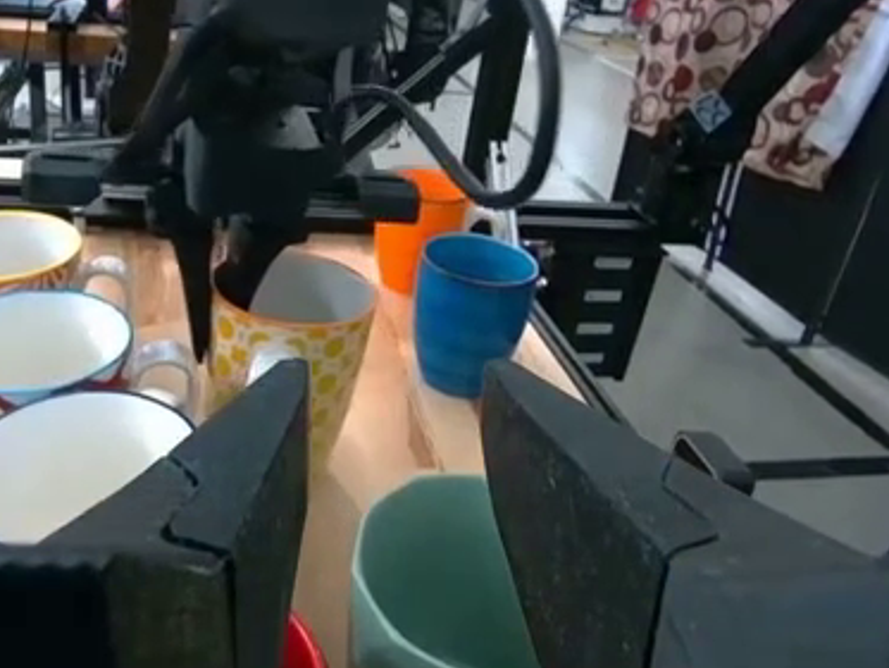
If detections are sorted by top-left-origin y in descending order, which comes first, the blue mug seen at (477,299) or the teal-green mug seen at (439,626)?
Answer:
The teal-green mug.
Someone says the yellow-rimmed mug seen at (327,337) is farther from the camera than the blue mug seen at (477,299). Are they right?
Answer:
No.
Of the gripper's right or left sides in the wrist camera view, which one has the blue mug seen at (477,299)?
Answer:
Right.
If a tool sweeps the yellow-rimmed mug seen at (327,337) rightward in the camera image, does the yellow-rimmed mug seen at (327,337) get closer to the blue mug seen at (477,299)?
Answer:
Yes.
